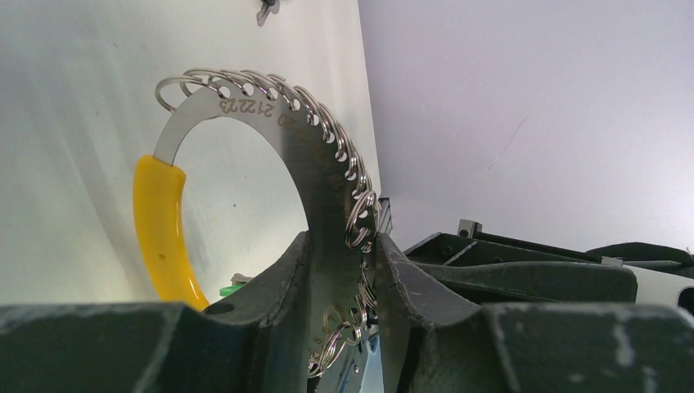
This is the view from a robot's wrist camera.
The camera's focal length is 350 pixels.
| measured depth of the spot at <671, 141> | 64.3 cm |
| measured depth of the spot at <256, 92> | 12.0 cm |
| measured depth of the spot at <648, 237> | 71.5 cm |
| measured depth of the spot at <493, 30> | 66.9 cm |
